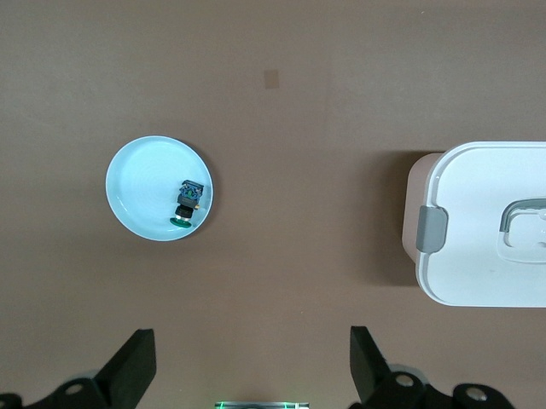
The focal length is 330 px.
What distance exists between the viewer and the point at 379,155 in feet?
1.891

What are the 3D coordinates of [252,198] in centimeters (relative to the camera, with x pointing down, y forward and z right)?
(-1.8, 59.3, -4.2)

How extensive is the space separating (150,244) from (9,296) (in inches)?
11.78

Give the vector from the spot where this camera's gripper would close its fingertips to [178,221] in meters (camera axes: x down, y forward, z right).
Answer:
(-0.038, 0.408, -0.158)

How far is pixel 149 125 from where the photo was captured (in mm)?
564

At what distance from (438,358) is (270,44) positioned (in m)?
0.679

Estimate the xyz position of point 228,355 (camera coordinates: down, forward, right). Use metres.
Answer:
(0.298, 0.664, -0.096)

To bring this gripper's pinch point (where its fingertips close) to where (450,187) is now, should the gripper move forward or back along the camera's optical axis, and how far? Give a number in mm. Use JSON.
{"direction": "forward", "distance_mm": 267}

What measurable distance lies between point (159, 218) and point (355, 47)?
0.444m

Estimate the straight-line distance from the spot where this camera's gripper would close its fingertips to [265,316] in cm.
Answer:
50.4

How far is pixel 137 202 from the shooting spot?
0.589 m

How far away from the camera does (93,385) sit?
0.106m

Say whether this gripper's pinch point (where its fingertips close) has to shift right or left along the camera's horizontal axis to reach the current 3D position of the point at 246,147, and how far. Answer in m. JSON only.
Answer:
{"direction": "left", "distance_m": 0.040}

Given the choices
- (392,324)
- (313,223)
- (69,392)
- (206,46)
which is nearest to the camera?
(69,392)

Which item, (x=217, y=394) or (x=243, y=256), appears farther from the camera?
(x=217, y=394)

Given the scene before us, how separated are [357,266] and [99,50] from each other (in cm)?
58.1

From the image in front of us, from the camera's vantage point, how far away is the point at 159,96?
0.553 metres

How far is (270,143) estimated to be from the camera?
57.1 centimetres

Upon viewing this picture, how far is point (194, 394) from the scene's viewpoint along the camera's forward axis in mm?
685

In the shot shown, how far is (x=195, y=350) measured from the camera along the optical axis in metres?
0.661

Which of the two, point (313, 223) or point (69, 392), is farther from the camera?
point (313, 223)

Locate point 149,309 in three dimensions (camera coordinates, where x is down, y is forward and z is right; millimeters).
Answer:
(198, 641, -246)

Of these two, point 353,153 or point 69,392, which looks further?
point 353,153

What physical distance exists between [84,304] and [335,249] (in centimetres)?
49.7

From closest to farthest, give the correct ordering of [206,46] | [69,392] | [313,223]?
[69,392], [206,46], [313,223]

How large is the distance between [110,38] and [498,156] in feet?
1.982

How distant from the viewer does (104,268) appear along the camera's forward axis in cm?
62.1
